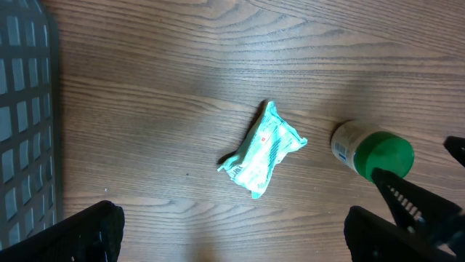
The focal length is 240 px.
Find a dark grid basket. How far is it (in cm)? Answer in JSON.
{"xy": [31, 209], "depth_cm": 23.6}
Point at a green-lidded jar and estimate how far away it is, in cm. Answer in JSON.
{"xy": [367, 146], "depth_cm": 28.7}
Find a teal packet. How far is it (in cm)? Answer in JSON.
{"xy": [273, 139], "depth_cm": 31.2}
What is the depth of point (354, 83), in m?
0.34
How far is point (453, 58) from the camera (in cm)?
34.8
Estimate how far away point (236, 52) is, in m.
0.31
